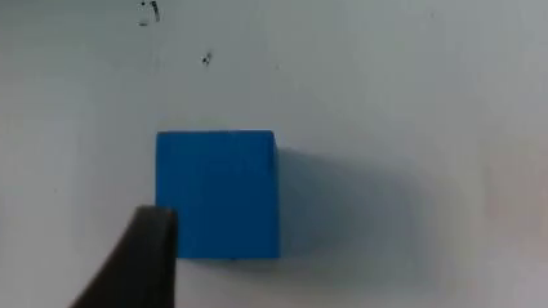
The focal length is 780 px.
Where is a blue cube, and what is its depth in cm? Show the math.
Position in the image: (215, 175)
Endpoints: (217, 132), (217, 258)
Size in the image = 258 - 132 = 126 px
True size ≈ 5.0 cm
Depth = focal length * true size / size in the image = 780 * 5.0 / 126 = 31.0 cm
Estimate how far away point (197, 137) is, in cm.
32.1
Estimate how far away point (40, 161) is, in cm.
37.9
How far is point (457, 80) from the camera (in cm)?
36.2
